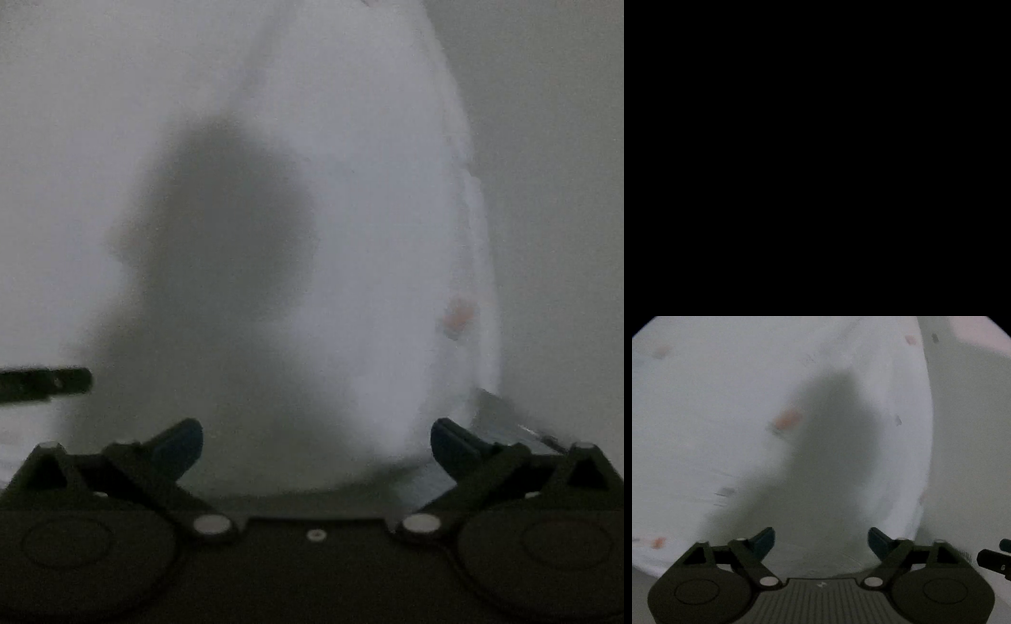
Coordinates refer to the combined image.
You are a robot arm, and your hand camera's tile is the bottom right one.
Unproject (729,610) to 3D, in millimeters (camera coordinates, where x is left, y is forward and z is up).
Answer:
(30, 41, -41)

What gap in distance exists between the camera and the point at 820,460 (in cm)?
26.1

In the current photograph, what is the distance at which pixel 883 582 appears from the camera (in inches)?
2.29

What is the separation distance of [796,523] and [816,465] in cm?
9.6

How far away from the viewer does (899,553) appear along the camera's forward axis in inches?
3.20

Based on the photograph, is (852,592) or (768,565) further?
(768,565)

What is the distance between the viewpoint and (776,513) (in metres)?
0.257

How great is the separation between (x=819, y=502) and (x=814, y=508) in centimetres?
1.4

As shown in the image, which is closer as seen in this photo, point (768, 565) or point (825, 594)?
point (825, 594)

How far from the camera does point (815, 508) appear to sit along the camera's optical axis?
0.908ft

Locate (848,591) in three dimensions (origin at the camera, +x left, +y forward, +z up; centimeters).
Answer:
(-0.9, 5.5, -3.8)

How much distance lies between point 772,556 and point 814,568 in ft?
0.271

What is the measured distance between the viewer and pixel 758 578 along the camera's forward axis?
0.060 meters

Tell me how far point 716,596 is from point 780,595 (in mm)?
24

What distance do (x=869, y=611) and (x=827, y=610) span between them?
14mm

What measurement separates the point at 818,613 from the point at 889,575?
33 mm

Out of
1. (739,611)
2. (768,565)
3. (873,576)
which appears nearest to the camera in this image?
(739,611)

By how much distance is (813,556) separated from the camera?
0.296m

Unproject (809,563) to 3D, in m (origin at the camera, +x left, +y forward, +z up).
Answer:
(0.025, 0.298, -0.143)

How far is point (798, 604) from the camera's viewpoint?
0.049 m

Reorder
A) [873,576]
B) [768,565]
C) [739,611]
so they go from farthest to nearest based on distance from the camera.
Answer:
[768,565]
[873,576]
[739,611]

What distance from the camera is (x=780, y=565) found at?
281mm
